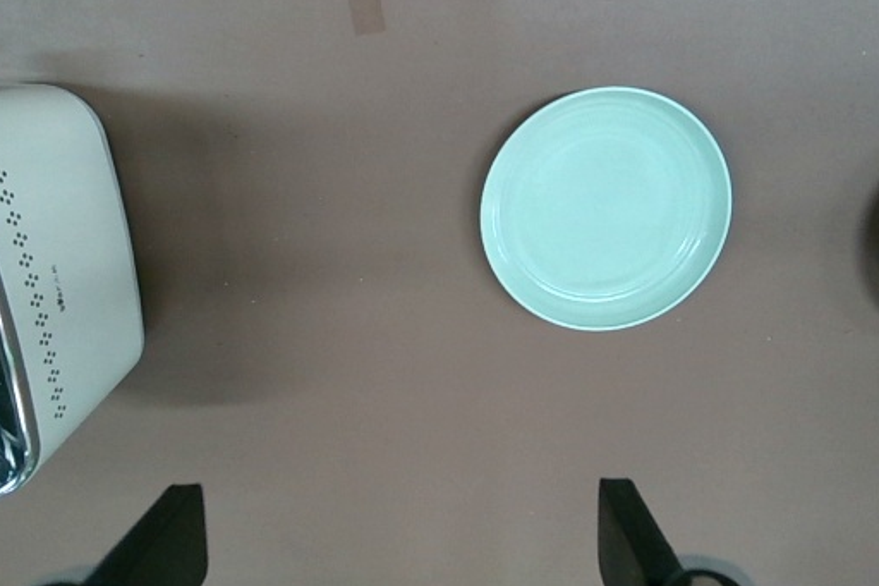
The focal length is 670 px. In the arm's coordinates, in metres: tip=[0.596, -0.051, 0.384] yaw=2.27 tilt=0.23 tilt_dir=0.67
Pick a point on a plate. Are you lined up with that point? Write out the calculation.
Plate: pixel (608, 193)
Where the gripper would land: (437, 169)
Error right in the picture ≈ 0.137 m
Error up in the picture ≈ -0.020 m
Picture right, in the arm's axes = (cos(yaw), sin(yaw)) = (cos(2.27), sin(2.27)) = (-0.644, 0.765)
Picture up, in the arm's axes = (-sin(yaw), cos(yaw)) = (-0.765, -0.644)
Move = error right × picture right + error up × picture up = 0.137 × (-0.644, 0.765) + (-0.020) × (-0.765, -0.644) = (-0.073, 0.118) m
Goal = tip + move = (0.596, -0.051) + (-0.073, 0.118) = (0.523, 0.067) m
Distance to move = √((-0.073)² + 0.118²) = 0.139 m
Lined up (within 0.02 m)? 0.139 ≥ 0.02, so no
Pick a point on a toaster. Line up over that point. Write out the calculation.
Toaster: pixel (18, 306)
Where the gripper would land: (437, 169)
Error right in the picture ≈ -0.248 m
Error up in the picture ≈ -0.043 m
Picture right, in the arm's axes = (cos(yaw), sin(yaw)) = (cos(2.27), sin(2.27)) = (-0.644, 0.765)
Picture up, in the arm's axes = (-sin(yaw), cos(yaw)) = (-0.765, -0.644)
Move = error right × picture right + error up × picture up = -0.248 × (-0.644, 0.765) + (-0.043) × (-0.765, -0.644) = (0.193, -0.162) m
Goal = tip + move = (0.596, -0.051) + (0.193, -0.162) = (0.789, -0.213) m
Distance to move = √(0.193² + (-0.162)²) = 0.252 m
Already lined up (within 0.02 m)? 0.252 ≥ 0.02, so no
